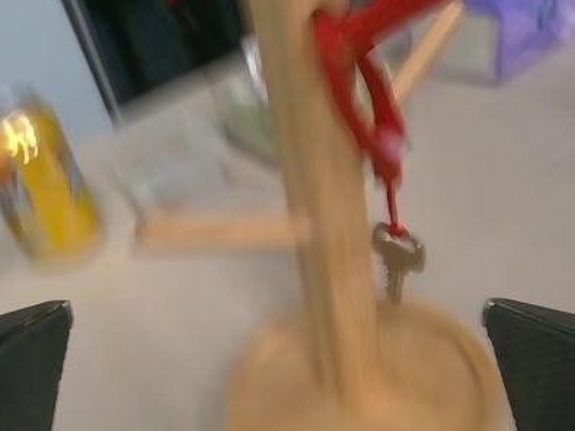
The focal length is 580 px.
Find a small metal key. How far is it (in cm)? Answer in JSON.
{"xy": [398, 258], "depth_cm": 21.1}
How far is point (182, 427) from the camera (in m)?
0.304
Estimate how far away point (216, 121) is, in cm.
57.5
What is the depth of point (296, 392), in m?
0.283
